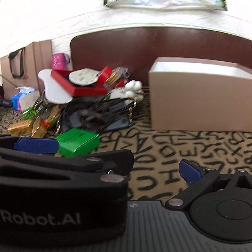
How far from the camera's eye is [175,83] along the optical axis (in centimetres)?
22.8

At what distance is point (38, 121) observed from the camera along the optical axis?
30.3cm

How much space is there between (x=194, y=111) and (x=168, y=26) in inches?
13.46

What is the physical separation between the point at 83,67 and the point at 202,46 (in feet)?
1.492

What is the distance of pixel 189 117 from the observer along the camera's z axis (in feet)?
0.841

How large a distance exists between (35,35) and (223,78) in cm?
78.4

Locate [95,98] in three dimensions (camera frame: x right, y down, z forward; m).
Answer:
(-0.063, -0.057, 0.289)

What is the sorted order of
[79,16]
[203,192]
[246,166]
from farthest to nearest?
[79,16] > [246,166] > [203,192]

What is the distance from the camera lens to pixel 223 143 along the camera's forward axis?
22.3cm

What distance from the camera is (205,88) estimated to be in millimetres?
217

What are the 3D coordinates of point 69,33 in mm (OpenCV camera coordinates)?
(-245, -390, 486)

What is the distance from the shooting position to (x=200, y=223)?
40 mm

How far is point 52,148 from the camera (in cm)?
14.9

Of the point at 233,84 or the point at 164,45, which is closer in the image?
the point at 233,84

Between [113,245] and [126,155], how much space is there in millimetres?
72

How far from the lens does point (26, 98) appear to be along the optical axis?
0.459 meters

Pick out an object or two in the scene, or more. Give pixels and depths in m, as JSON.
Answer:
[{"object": "green box", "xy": [78, 142], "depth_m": 0.215}, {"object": "open brown box", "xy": [213, 100], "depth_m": 0.225}]

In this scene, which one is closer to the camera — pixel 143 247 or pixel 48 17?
pixel 143 247
